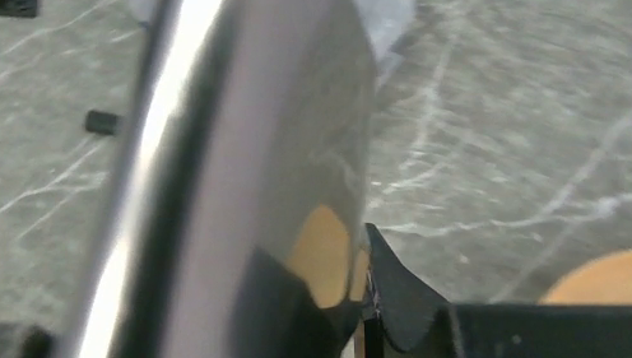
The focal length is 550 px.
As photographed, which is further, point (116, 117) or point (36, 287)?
point (116, 117)

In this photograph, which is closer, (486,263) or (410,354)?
(410,354)

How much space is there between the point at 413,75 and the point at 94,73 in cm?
27.5

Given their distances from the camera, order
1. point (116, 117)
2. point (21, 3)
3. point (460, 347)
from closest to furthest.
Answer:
point (460, 347) < point (21, 3) < point (116, 117)

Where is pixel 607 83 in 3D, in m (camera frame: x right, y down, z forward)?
(0.227, -0.075, 0.418)

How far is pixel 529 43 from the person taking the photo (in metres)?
0.44

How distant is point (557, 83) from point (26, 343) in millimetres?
448

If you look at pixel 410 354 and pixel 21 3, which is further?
pixel 21 3

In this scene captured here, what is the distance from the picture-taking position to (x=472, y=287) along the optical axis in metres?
0.38

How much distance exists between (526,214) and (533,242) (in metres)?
0.02

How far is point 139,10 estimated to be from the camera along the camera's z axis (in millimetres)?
456

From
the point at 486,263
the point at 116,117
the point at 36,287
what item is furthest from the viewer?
the point at 116,117

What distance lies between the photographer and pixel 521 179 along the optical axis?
402 millimetres

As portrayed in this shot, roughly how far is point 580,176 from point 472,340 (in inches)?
15.93

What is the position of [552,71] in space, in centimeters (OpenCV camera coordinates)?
(18.8, -8.5, 42.8)

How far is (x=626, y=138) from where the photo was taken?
1.317 feet

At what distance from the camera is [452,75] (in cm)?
43.9

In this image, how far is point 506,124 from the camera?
1.373 ft

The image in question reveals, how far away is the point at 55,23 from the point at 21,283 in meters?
0.24

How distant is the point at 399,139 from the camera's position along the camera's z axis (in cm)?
42.6

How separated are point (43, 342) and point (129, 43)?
1.619ft

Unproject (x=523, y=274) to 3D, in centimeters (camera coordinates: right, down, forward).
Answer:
(14.4, 6.6, 37.9)

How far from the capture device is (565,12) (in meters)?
0.45
